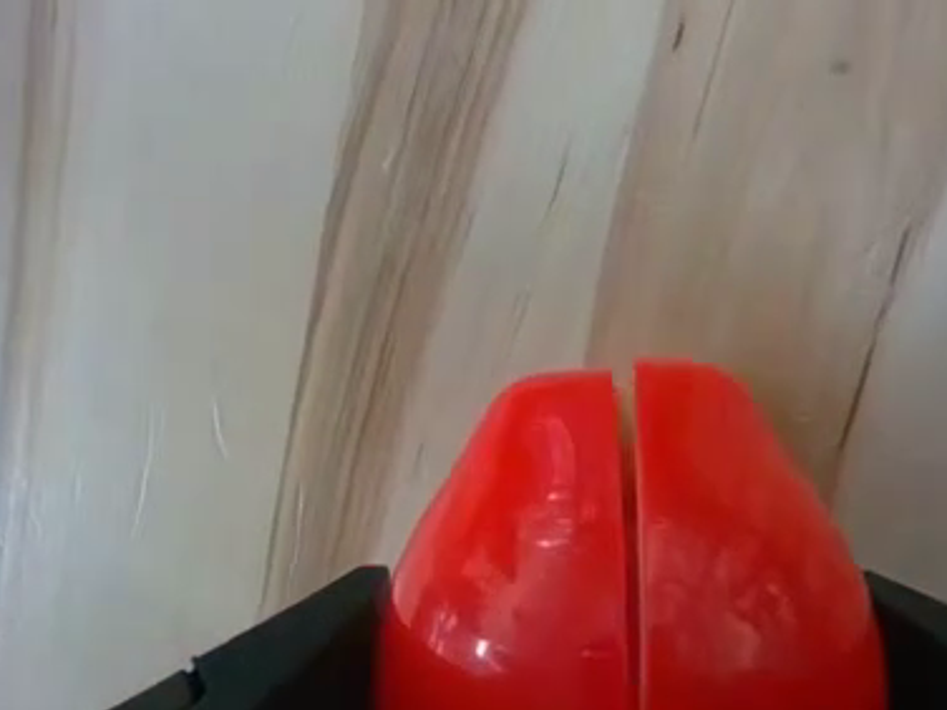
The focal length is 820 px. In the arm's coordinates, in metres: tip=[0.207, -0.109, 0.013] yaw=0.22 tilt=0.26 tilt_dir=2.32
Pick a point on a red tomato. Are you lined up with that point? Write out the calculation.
Red tomato: at (628, 676)
Going straight down, the gripper lands at: (613, 603)
Gap right in the picture ≈ 0.003 m
Gap up in the picture ≈ 0.002 m
Picture right, in the arm's axes = (cos(yaw), sin(yaw)) = (cos(0.22), sin(0.22)) = (0.976, 0.218)
Picture up, in the arm's axes = (-sin(yaw), cos(yaw)) = (-0.218, 0.976)
Move = gap right × picture right + gap up × picture up = 0.003 × (0.976, 0.218) + 0.002 × (-0.218, 0.976) = (0.002, 0.003) m
Target = tip + move = (0.207, -0.109) + (0.002, 0.003) = (0.209, -0.106) m
Distance to move = √(0.002² + 0.003²) = 0.004 m
Lined up (within 0.02 m)? 0.004 < 0.02, so yes
